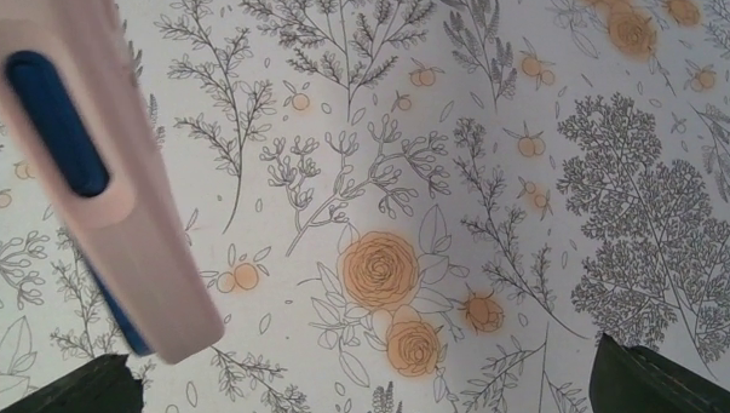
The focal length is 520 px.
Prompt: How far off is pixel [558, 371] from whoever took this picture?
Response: About 26.0 cm from the camera.

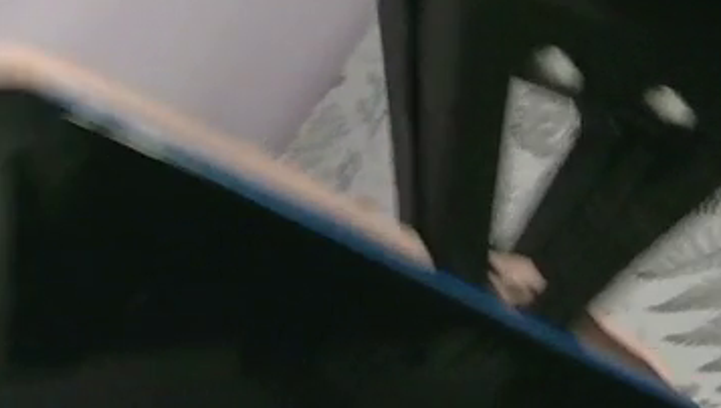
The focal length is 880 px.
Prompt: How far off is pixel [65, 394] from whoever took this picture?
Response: About 14.3 cm from the camera.

